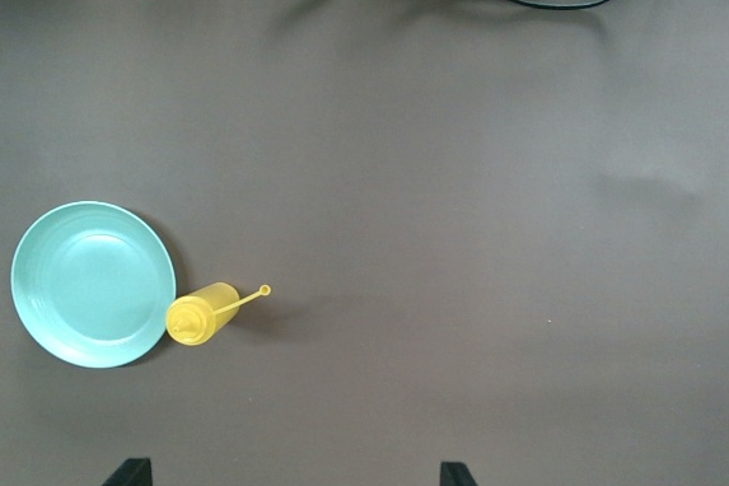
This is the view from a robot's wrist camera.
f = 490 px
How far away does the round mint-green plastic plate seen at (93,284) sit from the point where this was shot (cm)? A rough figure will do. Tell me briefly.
The depth of the round mint-green plastic plate seen at (93,284) is 60 cm.
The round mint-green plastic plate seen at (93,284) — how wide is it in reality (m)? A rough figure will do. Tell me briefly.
The round mint-green plastic plate seen at (93,284) measures 0.19 m across.
